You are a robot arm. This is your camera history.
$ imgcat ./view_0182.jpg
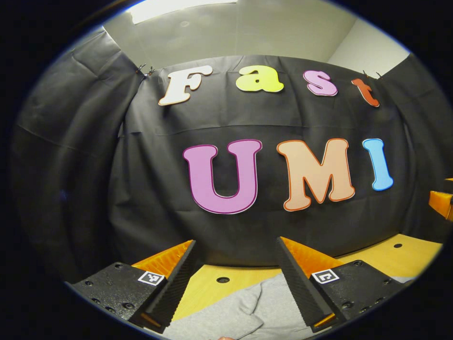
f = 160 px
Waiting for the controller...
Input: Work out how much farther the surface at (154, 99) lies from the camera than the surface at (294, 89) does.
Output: 0.101 m.
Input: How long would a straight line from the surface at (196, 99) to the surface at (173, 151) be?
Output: 0.303 m.
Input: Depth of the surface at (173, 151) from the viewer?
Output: 0.629 m.
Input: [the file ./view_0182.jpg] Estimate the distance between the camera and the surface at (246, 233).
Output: 0.552 m.
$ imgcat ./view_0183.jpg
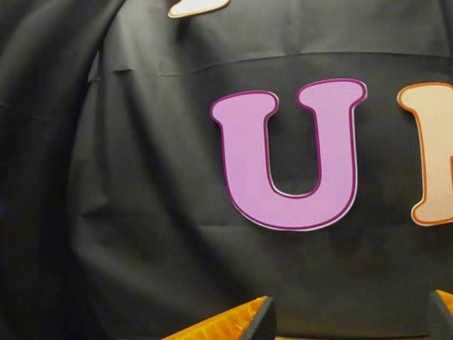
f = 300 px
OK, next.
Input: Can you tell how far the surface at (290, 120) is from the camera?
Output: 0.554 m.
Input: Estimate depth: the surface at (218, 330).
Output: 0.113 m.
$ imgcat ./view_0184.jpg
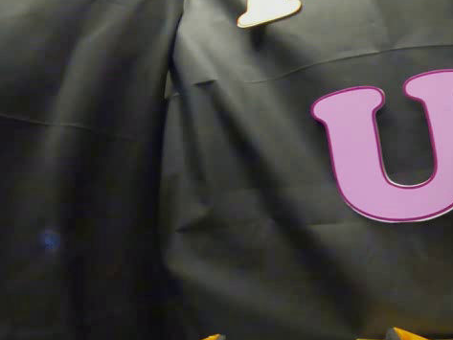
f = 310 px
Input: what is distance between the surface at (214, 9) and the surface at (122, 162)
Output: 0.580 m.
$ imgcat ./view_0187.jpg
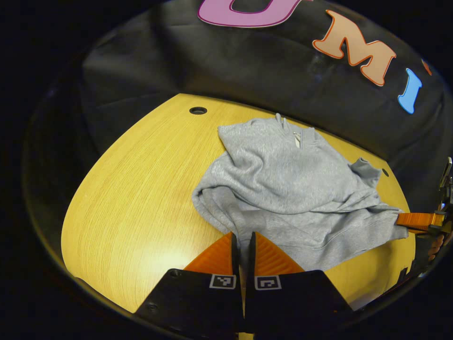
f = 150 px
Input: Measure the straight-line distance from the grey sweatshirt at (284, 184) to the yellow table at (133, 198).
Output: 0.249 m.
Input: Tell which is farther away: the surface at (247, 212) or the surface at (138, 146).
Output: The surface at (138, 146).
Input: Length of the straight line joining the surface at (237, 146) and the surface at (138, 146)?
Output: 0.217 m.
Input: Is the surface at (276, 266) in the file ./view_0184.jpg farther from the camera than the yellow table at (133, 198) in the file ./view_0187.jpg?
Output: Yes.
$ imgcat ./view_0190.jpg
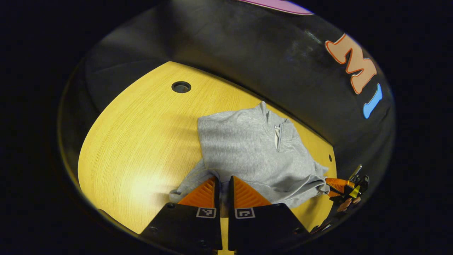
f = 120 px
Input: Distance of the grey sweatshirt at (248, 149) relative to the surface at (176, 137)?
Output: 0.138 m.
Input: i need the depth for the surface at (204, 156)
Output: 0.185 m.
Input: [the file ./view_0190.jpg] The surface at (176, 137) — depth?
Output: 0.193 m.
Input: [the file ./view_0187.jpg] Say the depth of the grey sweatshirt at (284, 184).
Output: 0.228 m.
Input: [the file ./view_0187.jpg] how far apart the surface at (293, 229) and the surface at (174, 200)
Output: 0.186 m.
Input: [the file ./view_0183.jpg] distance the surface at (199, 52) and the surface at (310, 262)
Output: 0.571 m.
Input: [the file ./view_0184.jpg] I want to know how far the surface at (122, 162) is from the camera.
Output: 0.617 m.
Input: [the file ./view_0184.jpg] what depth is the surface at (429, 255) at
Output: 0.462 m.
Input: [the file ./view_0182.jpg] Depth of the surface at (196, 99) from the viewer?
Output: 0.665 m.
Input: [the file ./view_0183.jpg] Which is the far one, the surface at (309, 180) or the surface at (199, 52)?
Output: The surface at (199, 52).
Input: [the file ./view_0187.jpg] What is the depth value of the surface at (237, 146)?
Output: 0.267 m.
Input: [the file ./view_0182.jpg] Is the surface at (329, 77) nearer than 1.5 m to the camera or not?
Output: Yes.
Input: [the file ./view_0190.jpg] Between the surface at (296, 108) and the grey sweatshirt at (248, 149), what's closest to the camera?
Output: The grey sweatshirt at (248, 149).
